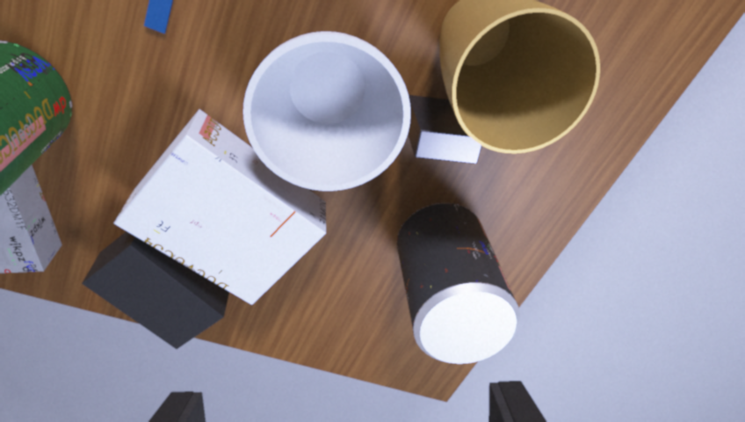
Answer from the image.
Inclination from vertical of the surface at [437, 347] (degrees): 90
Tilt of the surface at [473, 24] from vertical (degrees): 3
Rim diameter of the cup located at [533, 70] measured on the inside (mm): 73
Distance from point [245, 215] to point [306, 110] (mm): 87
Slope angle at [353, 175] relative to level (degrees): 82
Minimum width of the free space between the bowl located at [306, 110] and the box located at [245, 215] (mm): 21
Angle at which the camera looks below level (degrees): 58
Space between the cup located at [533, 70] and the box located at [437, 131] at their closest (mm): 15
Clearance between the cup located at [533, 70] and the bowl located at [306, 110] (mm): 23
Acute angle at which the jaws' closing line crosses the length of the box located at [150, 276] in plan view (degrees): 55
